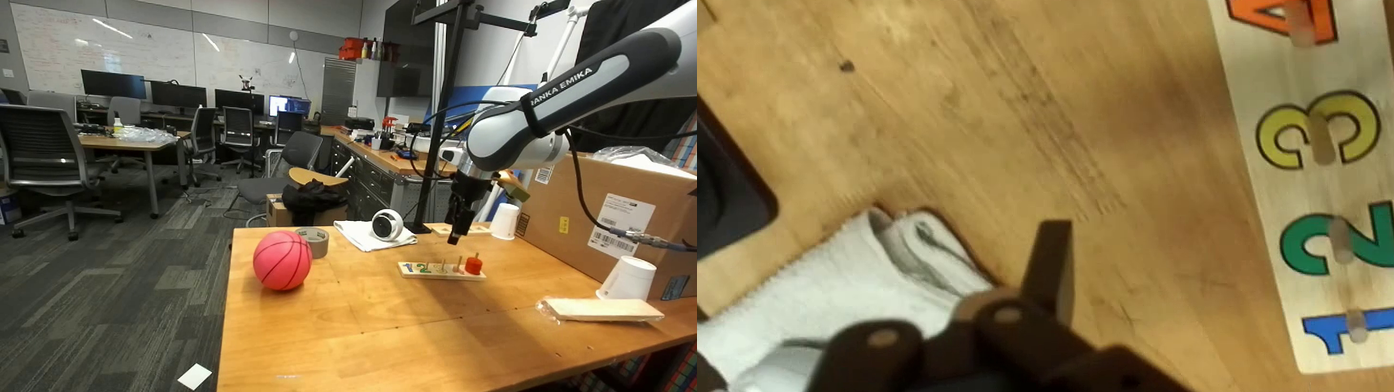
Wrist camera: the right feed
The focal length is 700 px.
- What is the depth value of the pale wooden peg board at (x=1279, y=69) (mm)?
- roughly 234 millimeters
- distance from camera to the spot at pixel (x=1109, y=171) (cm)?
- roughly 27.2 centimeters
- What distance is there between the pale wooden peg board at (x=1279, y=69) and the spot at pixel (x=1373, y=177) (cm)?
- roughly 5.4 centimeters
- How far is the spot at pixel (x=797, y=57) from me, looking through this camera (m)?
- roughly 0.288 meters
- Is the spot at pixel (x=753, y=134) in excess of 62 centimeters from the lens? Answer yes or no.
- no
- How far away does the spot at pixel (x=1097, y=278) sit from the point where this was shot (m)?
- roughly 0.297 meters
